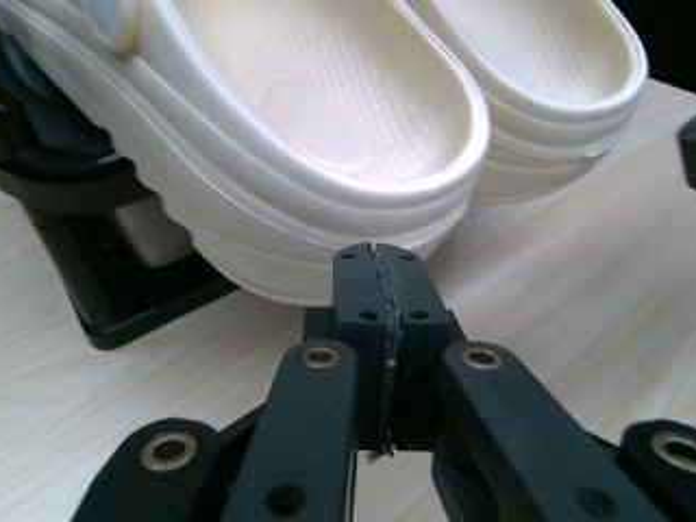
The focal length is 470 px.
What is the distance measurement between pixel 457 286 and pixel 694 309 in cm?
12.7

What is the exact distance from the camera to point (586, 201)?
0.326m

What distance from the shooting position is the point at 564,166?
176 millimetres

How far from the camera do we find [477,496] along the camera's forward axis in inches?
2.68

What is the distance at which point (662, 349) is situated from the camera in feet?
0.792

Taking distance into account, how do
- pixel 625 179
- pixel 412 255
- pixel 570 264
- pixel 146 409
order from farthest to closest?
pixel 625 179, pixel 570 264, pixel 146 409, pixel 412 255

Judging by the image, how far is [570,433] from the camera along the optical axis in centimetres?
5.8

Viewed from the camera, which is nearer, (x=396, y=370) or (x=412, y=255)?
(x=396, y=370)

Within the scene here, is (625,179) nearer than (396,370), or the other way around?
(396,370)

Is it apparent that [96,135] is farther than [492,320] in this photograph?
No

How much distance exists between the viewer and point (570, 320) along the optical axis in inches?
9.95

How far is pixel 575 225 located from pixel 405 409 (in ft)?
0.885

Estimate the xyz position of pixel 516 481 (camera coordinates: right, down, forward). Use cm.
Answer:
(1.8, 2.4, 5.2)

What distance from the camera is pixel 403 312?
81 millimetres

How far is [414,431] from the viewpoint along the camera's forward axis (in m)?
0.082

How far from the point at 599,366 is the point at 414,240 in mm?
153

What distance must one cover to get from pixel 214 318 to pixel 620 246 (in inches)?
9.68

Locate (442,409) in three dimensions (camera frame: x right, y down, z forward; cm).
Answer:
(1.5, 2.4, 7.8)

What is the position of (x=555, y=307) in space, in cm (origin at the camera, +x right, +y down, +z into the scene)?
(11.2, 2.5, 25.8)

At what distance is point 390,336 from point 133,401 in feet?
0.583

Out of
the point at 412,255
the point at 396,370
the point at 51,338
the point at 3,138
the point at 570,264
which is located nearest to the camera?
the point at 396,370

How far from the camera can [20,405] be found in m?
0.209

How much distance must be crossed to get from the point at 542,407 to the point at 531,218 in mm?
271
